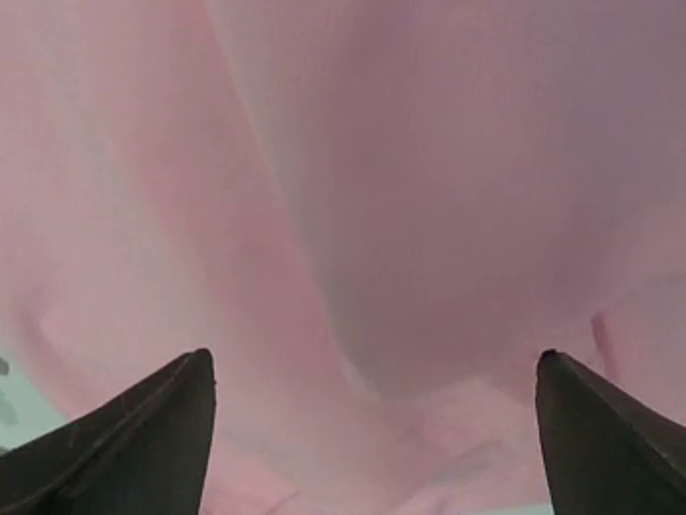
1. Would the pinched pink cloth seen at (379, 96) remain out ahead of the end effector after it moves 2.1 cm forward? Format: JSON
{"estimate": true}
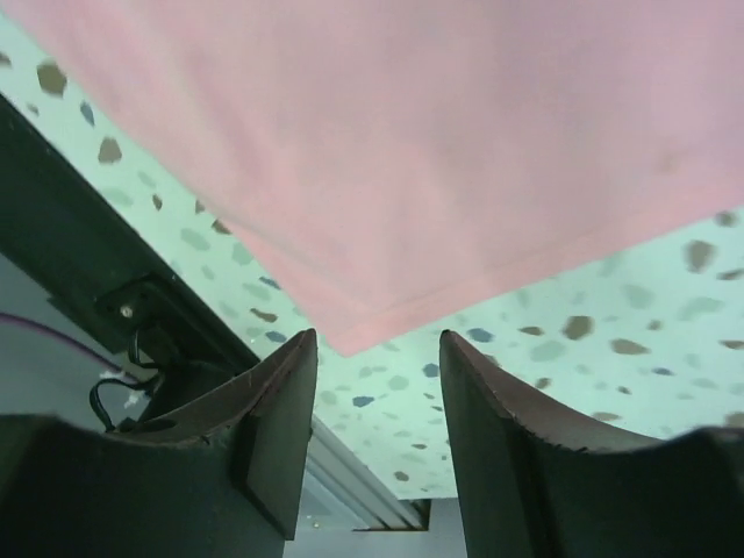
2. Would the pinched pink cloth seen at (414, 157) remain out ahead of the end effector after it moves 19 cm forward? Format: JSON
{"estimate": false}
